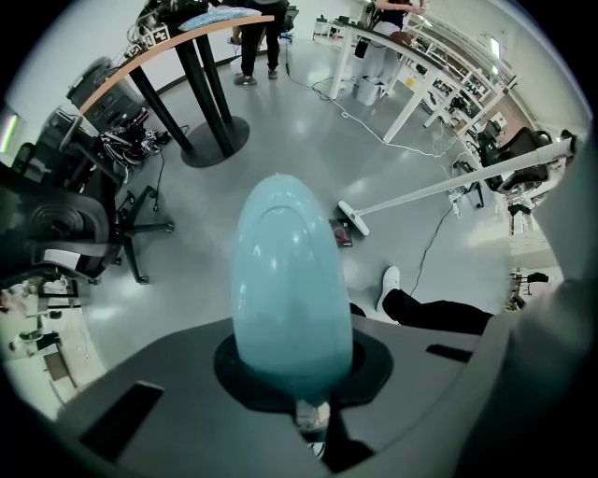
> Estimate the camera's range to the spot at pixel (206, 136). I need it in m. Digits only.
0.874
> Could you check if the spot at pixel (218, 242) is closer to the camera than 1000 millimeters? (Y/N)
Y.
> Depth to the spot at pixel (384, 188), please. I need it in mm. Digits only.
895
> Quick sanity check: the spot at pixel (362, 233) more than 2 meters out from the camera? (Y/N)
N.
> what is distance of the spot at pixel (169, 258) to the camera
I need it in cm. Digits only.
70.0
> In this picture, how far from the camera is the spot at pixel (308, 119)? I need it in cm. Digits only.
97.7
